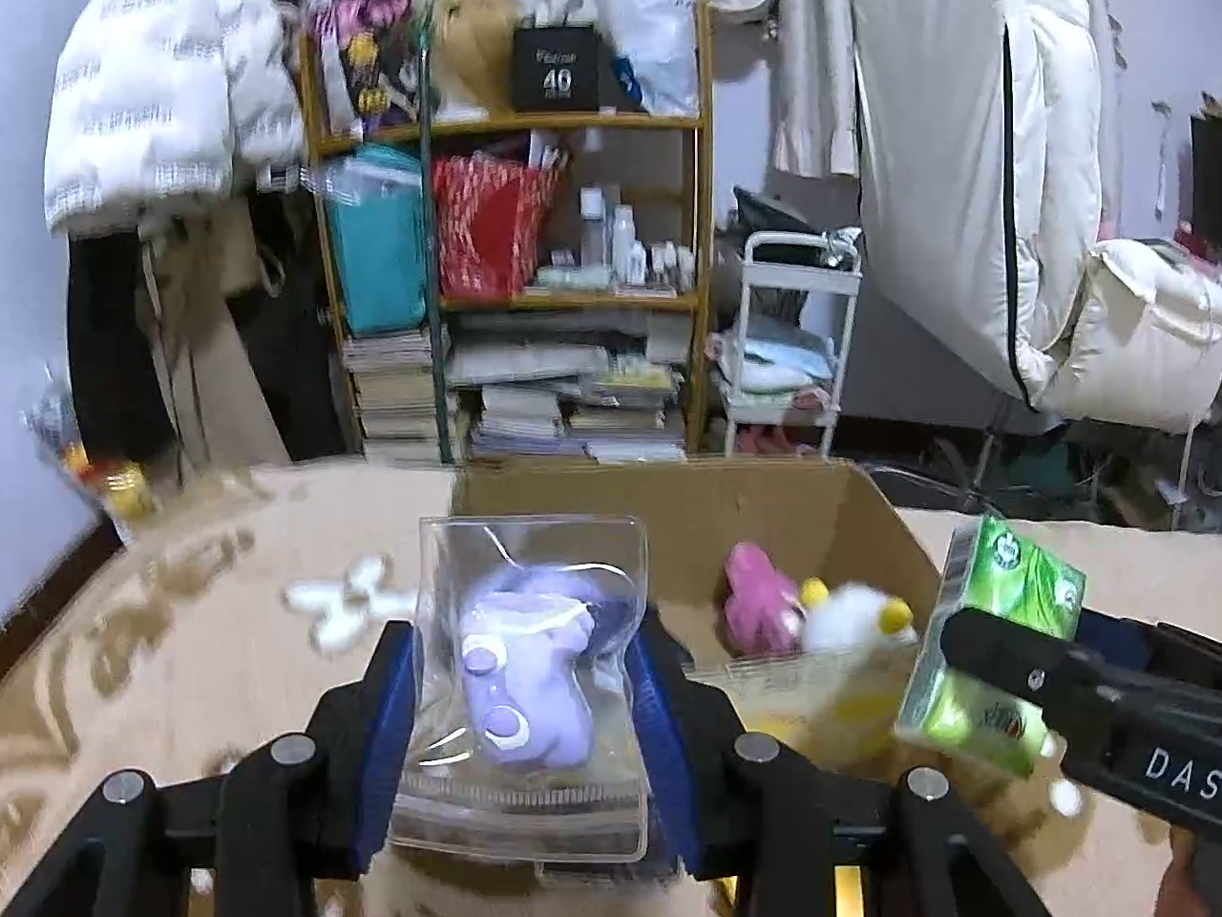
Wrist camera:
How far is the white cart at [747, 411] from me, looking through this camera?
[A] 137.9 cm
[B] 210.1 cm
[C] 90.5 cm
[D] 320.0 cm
C
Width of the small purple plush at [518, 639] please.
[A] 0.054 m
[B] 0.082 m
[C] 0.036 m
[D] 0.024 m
D
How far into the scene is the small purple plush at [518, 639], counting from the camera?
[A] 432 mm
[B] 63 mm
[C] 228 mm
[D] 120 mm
D
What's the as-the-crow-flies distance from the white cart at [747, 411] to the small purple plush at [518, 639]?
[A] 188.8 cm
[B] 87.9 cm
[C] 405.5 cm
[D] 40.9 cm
B
